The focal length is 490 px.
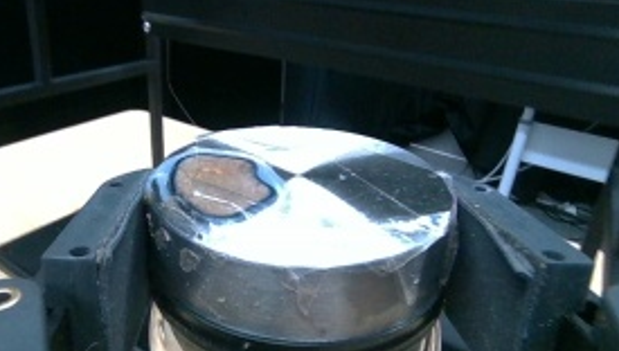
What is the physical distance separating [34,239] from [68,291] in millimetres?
358

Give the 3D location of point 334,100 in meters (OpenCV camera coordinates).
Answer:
(0.087, -0.285, 1.878)

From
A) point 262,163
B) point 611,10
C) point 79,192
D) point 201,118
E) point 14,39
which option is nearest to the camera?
point 262,163

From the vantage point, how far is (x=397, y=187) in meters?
0.092

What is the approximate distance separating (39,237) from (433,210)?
0.376m

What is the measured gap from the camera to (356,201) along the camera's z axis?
8.6 centimetres

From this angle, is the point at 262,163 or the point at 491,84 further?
the point at 491,84

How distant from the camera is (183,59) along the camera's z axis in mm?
1585

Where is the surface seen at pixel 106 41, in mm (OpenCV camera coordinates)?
(-615, -407, 1417)

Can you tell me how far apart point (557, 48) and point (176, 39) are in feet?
0.917

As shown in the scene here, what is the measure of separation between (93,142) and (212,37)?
0.860 feet

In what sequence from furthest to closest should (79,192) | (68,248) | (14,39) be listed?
(14,39)
(79,192)
(68,248)

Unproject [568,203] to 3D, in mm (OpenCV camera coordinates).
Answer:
(1015, 112, 2072)

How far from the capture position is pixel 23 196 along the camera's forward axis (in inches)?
17.31

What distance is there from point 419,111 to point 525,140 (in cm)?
53.4

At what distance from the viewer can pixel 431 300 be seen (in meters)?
0.082

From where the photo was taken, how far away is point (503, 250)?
0.267 feet

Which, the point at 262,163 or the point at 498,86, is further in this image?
the point at 498,86

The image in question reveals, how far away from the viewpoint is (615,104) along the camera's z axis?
27.7 cm

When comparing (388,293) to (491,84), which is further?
(491,84)

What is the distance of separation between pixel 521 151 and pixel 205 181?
5.810 feet

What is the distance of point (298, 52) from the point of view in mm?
357

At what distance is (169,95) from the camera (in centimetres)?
165.1
